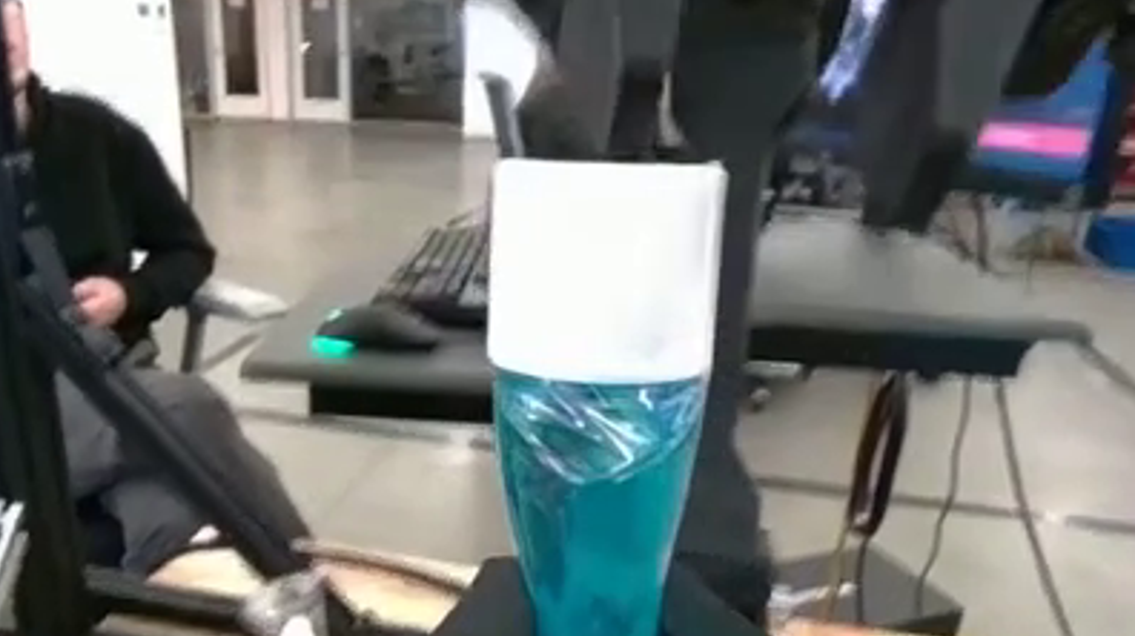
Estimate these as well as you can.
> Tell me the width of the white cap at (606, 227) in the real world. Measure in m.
0.021
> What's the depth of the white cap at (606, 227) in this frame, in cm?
8.3
